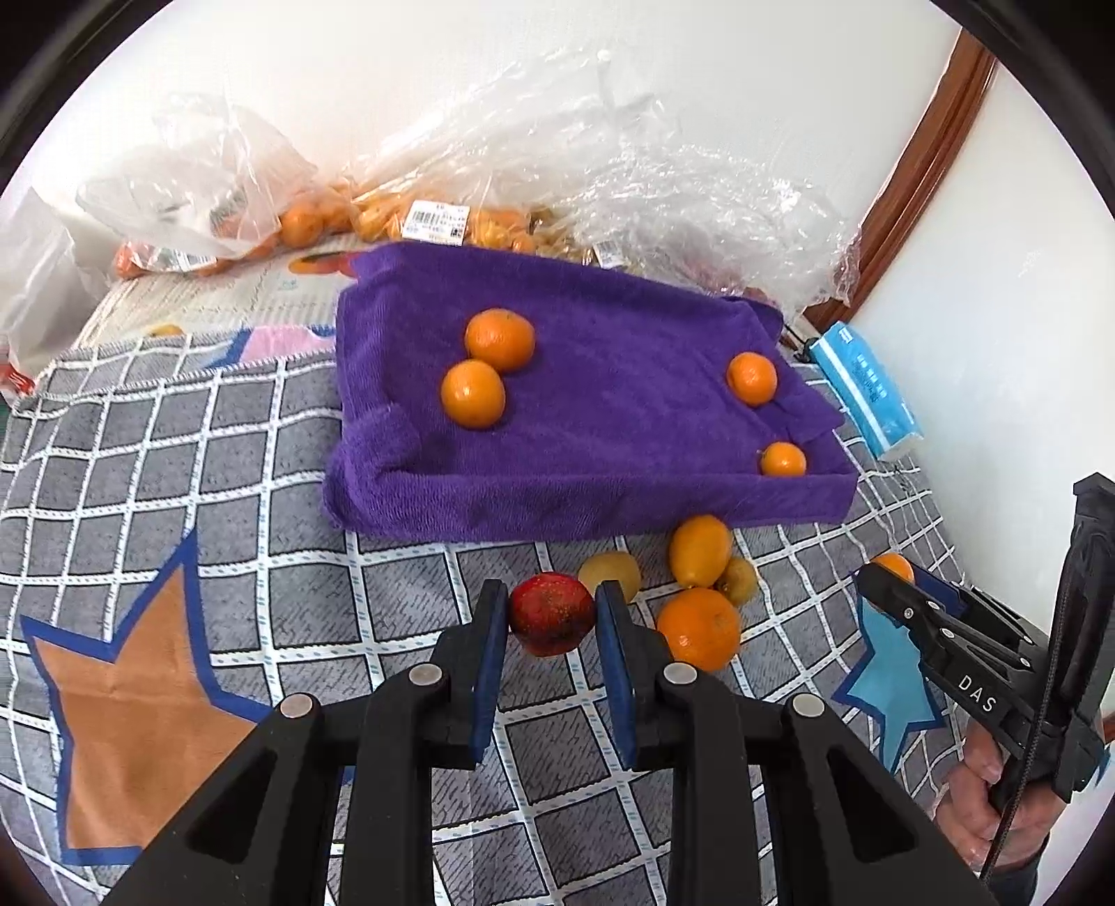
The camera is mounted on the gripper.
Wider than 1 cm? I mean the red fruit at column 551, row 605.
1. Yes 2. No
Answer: 1. Yes
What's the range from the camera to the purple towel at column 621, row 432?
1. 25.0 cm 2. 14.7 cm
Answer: 1. 25.0 cm
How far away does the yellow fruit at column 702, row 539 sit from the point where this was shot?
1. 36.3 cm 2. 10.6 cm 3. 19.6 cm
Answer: 3. 19.6 cm
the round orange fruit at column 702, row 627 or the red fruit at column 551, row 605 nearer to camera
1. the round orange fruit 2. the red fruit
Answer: 2. the red fruit
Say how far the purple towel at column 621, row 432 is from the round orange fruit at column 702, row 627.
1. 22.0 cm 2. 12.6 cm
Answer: 2. 12.6 cm
